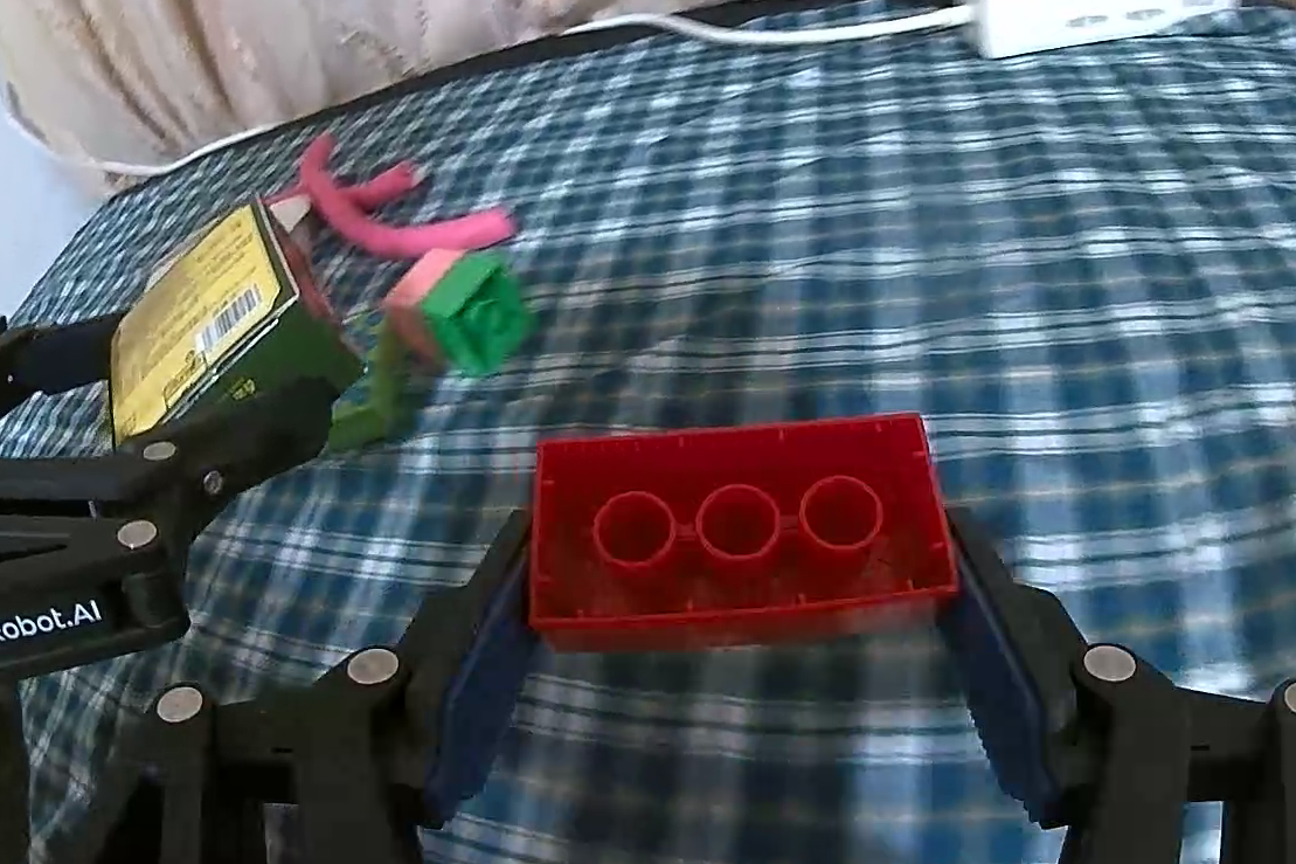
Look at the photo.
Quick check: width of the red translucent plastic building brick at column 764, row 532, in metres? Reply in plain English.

I'd estimate 0.033m.

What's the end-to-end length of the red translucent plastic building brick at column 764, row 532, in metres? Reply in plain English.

It's 0.062m long.

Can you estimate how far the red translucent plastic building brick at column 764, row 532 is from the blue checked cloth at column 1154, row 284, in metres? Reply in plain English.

0.173m or so.

